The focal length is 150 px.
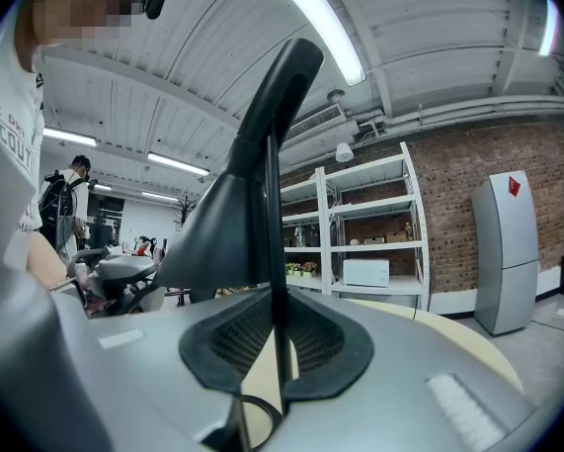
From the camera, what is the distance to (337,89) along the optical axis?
105.6 centimetres

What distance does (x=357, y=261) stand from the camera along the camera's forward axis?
1388 millimetres

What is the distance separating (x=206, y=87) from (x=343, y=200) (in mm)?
2420

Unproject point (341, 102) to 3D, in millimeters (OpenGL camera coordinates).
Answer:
(803, 1648, -1557)

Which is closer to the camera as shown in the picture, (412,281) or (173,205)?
(412,281)

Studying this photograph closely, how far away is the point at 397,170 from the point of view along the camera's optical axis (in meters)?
1.41

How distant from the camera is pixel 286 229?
2.71m

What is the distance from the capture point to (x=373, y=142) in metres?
1.87

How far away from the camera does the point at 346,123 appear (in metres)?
1.62

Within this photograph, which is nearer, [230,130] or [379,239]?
[379,239]

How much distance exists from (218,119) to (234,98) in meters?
0.35

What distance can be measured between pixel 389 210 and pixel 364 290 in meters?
1.04

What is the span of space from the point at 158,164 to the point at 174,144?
87.8cm

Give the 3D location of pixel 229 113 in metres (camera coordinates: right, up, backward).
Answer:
(-0.756, 1.612, -1.750)

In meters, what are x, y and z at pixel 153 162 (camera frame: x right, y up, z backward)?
(-2.876, 1.377, -2.548)

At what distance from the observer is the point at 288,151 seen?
90.02 inches

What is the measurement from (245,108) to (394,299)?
3.14 m

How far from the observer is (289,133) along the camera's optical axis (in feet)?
6.43

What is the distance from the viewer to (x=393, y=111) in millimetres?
1529

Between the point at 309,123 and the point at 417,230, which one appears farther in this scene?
the point at 309,123

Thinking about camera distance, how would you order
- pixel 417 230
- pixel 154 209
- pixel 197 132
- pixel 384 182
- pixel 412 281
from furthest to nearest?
pixel 154 209 → pixel 197 132 → pixel 384 182 → pixel 417 230 → pixel 412 281

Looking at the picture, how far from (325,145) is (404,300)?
238.0 cm

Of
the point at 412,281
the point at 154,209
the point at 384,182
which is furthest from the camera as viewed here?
the point at 154,209
